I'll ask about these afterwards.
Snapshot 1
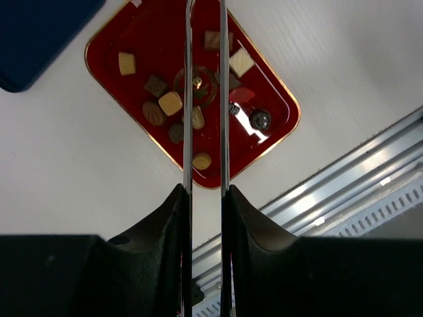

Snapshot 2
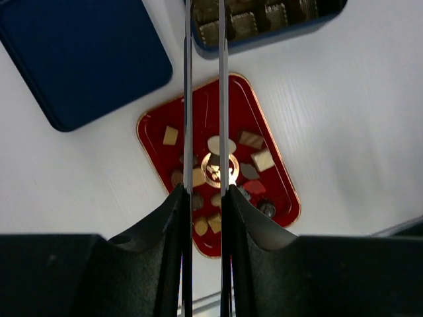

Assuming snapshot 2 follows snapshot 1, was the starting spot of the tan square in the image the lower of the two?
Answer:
no
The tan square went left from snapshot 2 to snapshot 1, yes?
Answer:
yes
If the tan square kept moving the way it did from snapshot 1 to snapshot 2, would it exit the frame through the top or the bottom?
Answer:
the bottom
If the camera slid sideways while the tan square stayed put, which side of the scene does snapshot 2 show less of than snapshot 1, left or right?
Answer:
right
